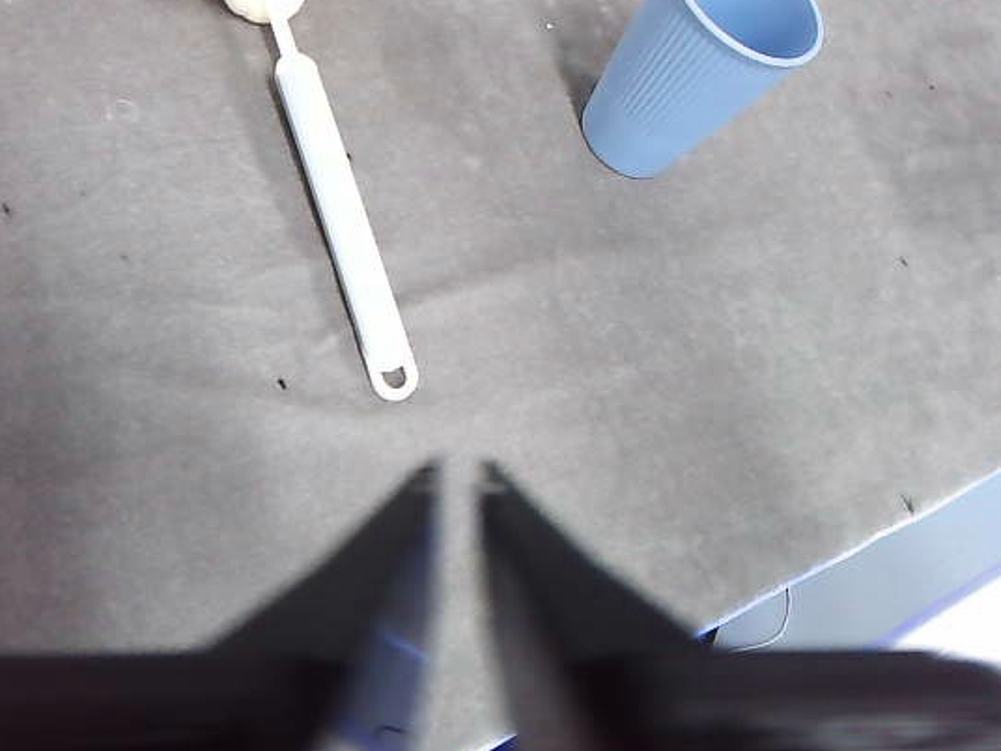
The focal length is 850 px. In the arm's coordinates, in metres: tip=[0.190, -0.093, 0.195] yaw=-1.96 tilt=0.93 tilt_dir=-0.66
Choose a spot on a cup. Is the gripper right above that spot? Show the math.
Cup: pixel (691, 40)
Where the gripper would land: (265, 665)
Offset right in the picture ≈ 0.142 m
Offset up in the picture ≈ 0.250 m
Picture right, in the arm's axes = (cos(yaw), sin(yaw)) = (cos(-1.96), sin(-1.96)) = (-0.379, -0.925)
Picture up, in the arm's axes = (-sin(yaw), cos(yaw)) = (0.925, -0.379)
Move = offset right * picture right + offset up * picture up = 0.142 * (-0.379, -0.925) + 0.250 * (0.925, -0.379) = (0.177, -0.226) m
Target = tip + move = (0.190, -0.093) + (0.177, -0.226) = (0.367, -0.319) m
Distance to move = sqrt(0.177^2 + (-0.226)^2) = 0.287 m
Lined up (within 0.02 m)? 0.287 >= 0.02, so no
